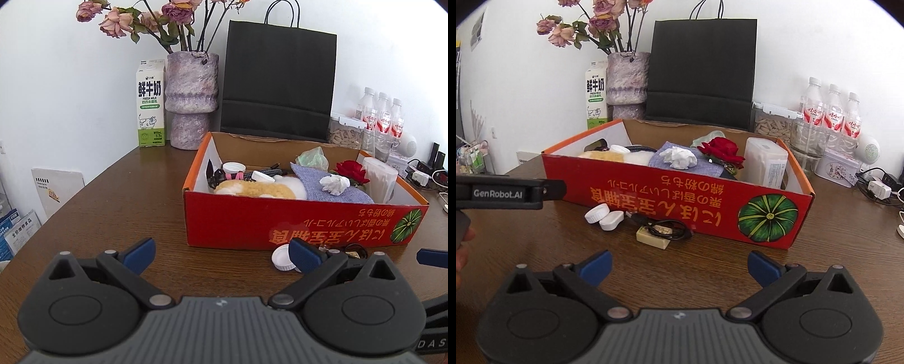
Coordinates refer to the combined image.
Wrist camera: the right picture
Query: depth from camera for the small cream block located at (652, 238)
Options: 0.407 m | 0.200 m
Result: 0.200 m
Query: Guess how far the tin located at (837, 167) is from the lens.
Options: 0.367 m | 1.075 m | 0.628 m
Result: 0.367 m
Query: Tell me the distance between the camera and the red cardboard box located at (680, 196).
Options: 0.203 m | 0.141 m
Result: 0.203 m
